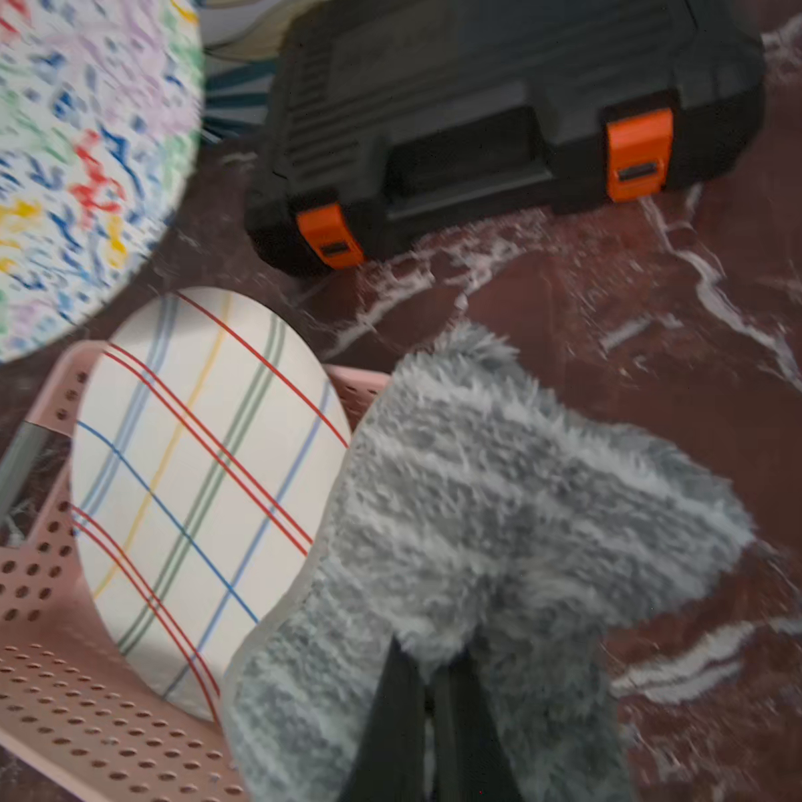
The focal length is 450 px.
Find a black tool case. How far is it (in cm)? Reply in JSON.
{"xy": [447, 112], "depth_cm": 32.3}
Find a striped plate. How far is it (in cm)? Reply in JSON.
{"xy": [211, 432], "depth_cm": 29.2}
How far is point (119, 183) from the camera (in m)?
0.197
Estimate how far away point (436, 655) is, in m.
0.083
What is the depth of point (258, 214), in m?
0.353
